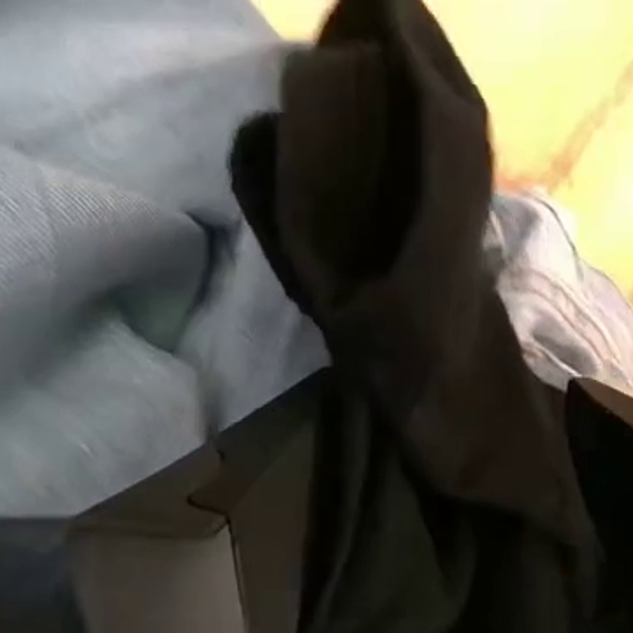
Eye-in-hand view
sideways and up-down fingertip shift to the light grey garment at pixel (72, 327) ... Left 8 centimetres; up 1 centimetre
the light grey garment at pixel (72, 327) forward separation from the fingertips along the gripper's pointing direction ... 1 centimetre
